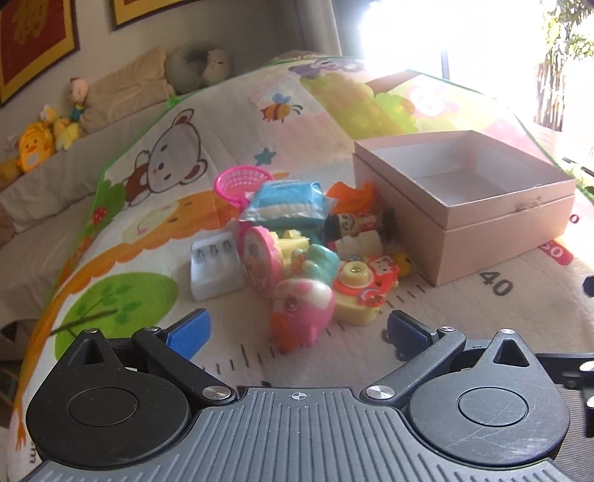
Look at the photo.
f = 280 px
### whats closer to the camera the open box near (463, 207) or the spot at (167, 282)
The open box near (463, 207)

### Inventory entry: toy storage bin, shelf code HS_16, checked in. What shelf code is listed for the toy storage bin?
The shelf code is HS_16.

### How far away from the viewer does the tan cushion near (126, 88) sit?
918 millimeters

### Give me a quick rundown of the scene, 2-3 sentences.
A pile of colorful toys and small items sits on a cartoon-patterned play mat, with an open pale pink box beside it. A sofa with cushions and plush toys is in the background on the left, and bright daylight comes in from the right.

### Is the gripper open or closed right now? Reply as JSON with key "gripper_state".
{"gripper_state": "open"}

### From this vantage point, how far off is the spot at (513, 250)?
193 millimeters

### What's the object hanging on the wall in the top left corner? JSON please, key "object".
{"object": "framed red and gold wall art"}

